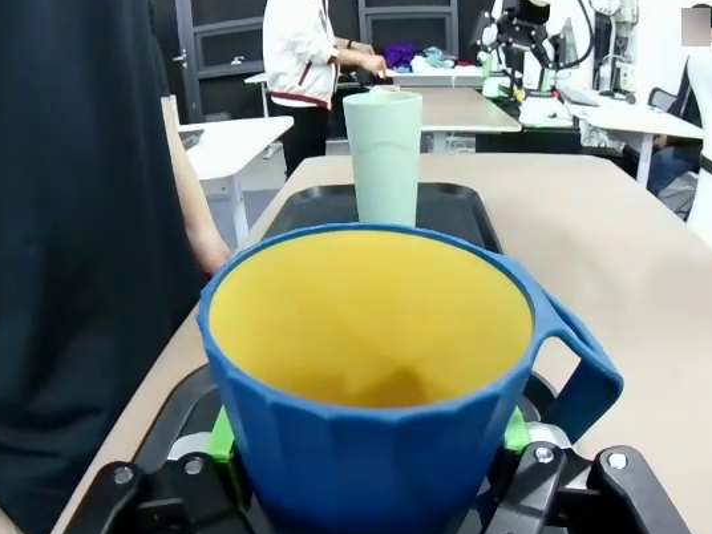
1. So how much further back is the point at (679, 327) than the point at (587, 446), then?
around 3.8 inches
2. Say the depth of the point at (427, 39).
around 182.6 inches
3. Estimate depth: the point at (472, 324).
around 4.9 inches
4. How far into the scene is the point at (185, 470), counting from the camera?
around 3.8 inches
